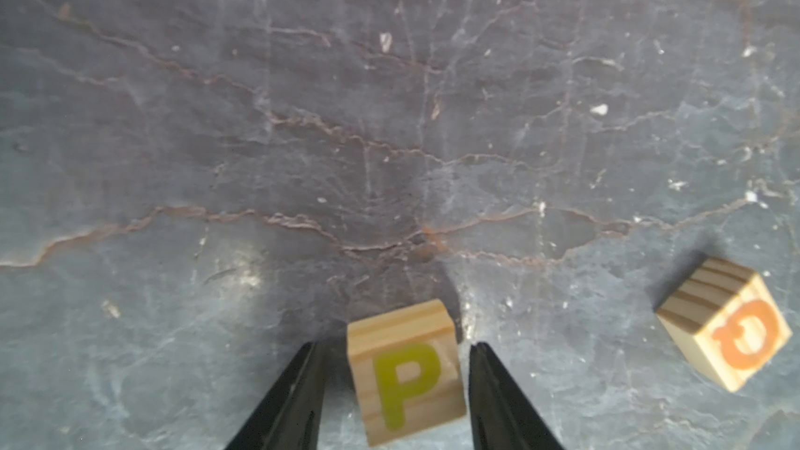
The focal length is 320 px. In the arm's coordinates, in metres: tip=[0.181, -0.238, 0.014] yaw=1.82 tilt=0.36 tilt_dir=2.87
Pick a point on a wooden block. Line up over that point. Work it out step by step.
Wooden block: at (723, 321)
Where the gripper would land: (394, 360)
Error right in the picture ≈ 0.107 m
Error up in the picture ≈ 0.007 m
Picture right, in the arm's axes = (cos(yaw), sin(yaw)) = (cos(1.82), sin(1.82)) = (-0.247, 0.969)
Picture up, in the arm's axes = (-sin(yaw), cos(yaw)) = (-0.969, -0.247)
Move = error right × picture right + error up × picture up = 0.107 × (-0.247, 0.969) + 0.007 × (-0.969, -0.247) = (-0.033, 0.102) m
Target = tip + move = (0.181, -0.238) + (-0.033, 0.102) = (0.148, -0.136) m
Distance to move = √((-0.033)² + 0.102²) = 0.107 m
Lined up to begin with (within 0.02 m)? 0.107 ≥ 0.02, so no
